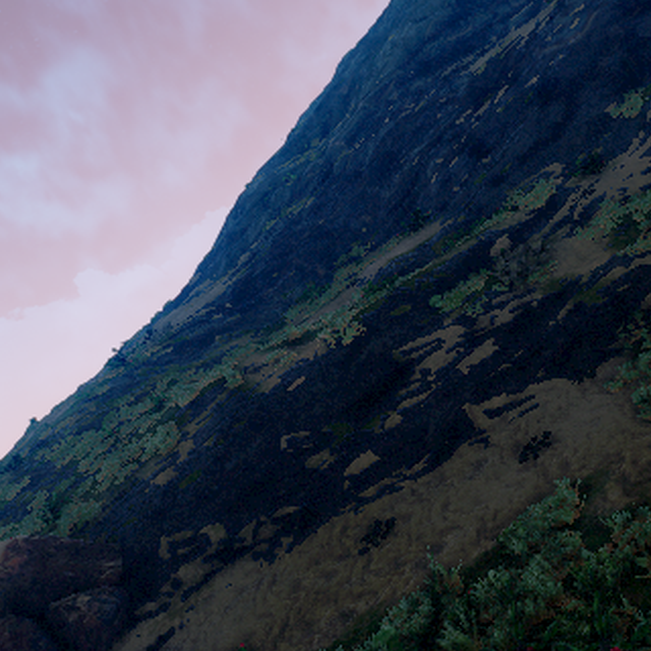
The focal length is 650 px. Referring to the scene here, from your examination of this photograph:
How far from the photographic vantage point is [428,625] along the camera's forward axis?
6.48m

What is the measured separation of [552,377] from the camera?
10.6 m

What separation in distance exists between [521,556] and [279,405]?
28.6ft

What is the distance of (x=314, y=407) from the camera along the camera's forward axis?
46.1 ft

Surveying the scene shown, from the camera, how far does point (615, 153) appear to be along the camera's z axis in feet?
52.1

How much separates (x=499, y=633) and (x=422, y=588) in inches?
94.1

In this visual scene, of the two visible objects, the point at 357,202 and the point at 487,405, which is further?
the point at 357,202

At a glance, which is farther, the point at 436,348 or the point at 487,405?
the point at 436,348

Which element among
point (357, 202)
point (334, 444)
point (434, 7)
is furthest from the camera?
point (434, 7)

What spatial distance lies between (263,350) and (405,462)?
805cm

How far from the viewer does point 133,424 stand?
20599 millimetres

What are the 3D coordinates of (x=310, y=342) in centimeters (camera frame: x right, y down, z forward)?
(-33, 46, 1745)

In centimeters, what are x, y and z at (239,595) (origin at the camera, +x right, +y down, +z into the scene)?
(-135, 437, 1077)

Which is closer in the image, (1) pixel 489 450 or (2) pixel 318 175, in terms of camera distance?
(1) pixel 489 450

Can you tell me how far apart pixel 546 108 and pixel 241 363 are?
11987 millimetres

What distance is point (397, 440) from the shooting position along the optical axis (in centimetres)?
1180

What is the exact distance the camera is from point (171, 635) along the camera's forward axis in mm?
10879

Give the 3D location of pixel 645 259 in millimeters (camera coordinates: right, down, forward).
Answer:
(5717, -1176, 11025)

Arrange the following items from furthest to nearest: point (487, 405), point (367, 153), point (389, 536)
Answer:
point (367, 153), point (487, 405), point (389, 536)

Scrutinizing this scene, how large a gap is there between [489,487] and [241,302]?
65.9 ft

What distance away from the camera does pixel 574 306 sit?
1159 centimetres

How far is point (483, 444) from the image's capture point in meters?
10.4

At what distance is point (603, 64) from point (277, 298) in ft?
47.6
